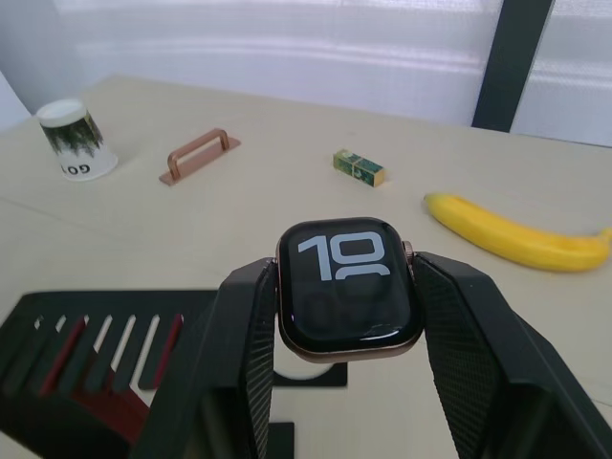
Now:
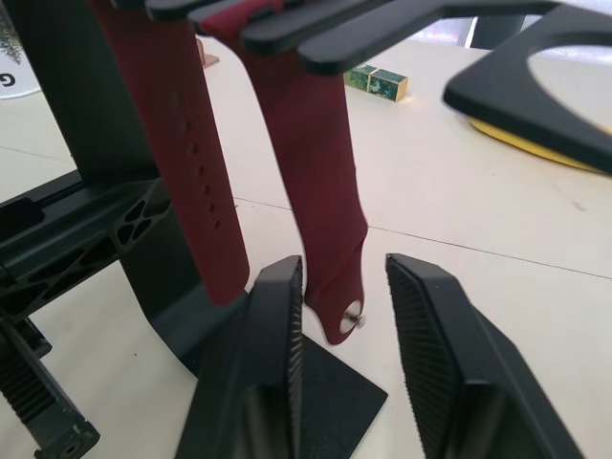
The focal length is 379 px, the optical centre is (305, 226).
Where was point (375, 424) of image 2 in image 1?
out of view
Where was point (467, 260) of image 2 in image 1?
hidden
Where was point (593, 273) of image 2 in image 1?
hidden
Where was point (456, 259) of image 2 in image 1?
hidden
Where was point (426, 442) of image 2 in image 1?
on the gripper
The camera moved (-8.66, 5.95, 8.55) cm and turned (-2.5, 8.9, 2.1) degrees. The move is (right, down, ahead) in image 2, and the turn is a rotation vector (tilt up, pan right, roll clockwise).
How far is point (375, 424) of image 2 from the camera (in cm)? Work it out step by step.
Match in image 1: out of view, so can't triangulate
Depth by eye ≈ 16.8 cm
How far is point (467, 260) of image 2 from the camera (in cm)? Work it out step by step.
Match in image 1: hidden, so can't triangulate
Depth by eye ≈ 24.4 cm
